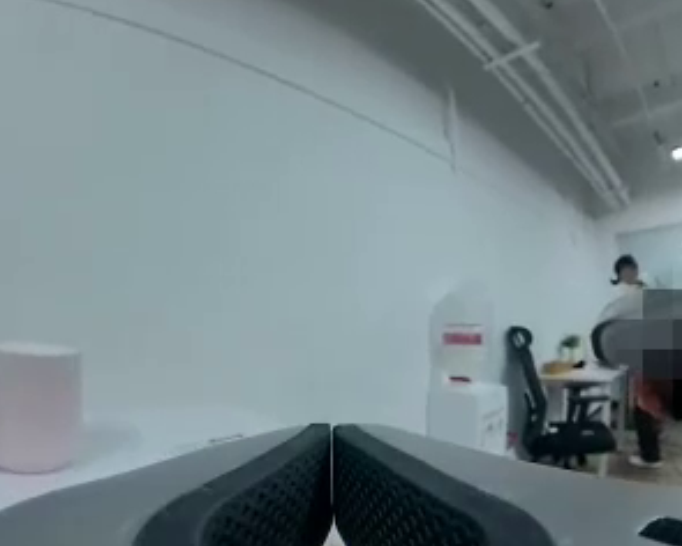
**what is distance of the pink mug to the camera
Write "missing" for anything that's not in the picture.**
19.3 centimeters

